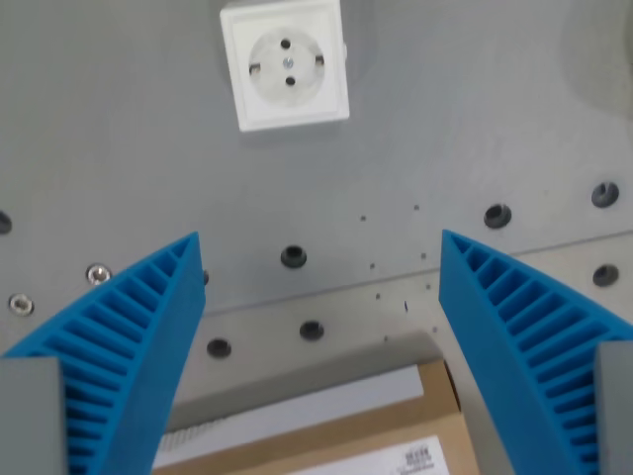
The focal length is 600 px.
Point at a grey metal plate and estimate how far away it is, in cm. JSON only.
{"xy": [487, 103], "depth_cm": 37.1}
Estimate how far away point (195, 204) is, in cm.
39.6
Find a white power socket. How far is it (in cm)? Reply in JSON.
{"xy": [287, 53], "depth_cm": 32.6}
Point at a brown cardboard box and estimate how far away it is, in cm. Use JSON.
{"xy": [431, 415], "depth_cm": 39.9}
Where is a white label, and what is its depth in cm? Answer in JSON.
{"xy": [418, 457], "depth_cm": 40.0}
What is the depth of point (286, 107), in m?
0.324
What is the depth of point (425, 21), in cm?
35.1
